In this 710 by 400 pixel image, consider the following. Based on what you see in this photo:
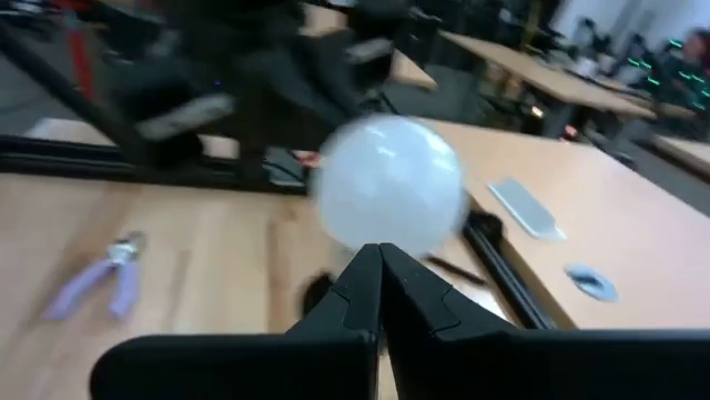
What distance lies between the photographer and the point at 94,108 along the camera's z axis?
1.541ft

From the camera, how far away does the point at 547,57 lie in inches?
121.90

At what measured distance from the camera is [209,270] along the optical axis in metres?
0.428

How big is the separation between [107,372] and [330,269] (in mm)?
448

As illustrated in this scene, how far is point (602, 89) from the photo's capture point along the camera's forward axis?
270.0 cm

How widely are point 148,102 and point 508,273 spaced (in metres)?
0.523

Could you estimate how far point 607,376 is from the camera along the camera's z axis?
0.035 m

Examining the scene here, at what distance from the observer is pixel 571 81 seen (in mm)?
2683

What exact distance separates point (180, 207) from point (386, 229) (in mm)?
454

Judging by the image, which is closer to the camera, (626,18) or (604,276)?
(604,276)

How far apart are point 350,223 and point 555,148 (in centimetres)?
121.1

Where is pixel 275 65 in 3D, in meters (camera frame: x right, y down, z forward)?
(-0.039, -0.067, 0.184)

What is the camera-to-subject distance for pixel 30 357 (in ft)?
1.008

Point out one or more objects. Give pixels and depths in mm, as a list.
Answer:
- globe [387,182]: 137 mm

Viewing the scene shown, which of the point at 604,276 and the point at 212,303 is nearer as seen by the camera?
the point at 212,303

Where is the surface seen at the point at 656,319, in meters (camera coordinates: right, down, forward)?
(0.457, 0.184, 0.537)

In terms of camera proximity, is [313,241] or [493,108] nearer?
[313,241]

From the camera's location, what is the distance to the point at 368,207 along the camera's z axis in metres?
0.138
